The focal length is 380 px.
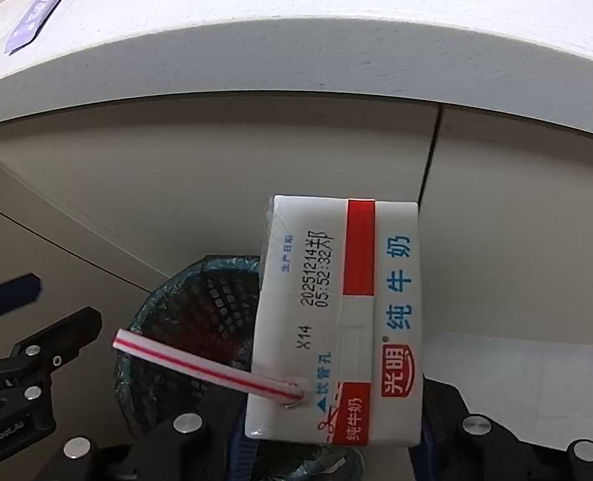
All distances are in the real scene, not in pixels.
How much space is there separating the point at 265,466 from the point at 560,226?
1.279 feet

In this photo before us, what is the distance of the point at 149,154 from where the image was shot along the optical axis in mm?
256

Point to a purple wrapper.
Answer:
(40, 10)

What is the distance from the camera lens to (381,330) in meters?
0.082

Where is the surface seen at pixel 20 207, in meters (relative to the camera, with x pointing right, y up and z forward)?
(-0.336, 0.044, 0.369)

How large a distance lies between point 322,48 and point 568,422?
1.014 meters

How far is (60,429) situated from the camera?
42.8cm

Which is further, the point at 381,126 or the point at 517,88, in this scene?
the point at 381,126

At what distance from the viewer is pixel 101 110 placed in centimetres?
21.0

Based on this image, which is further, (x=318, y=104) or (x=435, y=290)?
(x=435, y=290)

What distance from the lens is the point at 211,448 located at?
6.9cm

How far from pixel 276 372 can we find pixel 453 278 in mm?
355

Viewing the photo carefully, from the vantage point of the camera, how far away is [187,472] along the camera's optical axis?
0.200ft

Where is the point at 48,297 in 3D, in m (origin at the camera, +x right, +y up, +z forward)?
(-0.335, -0.071, 0.424)

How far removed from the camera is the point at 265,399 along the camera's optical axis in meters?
0.077

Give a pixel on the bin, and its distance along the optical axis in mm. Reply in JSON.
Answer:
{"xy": [180, 302], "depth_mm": 462}

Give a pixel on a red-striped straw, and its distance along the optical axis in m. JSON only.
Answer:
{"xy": [203, 365], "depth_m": 0.072}

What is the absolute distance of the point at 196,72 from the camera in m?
0.142

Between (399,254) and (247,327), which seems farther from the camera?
(247,327)

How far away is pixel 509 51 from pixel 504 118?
0.063m
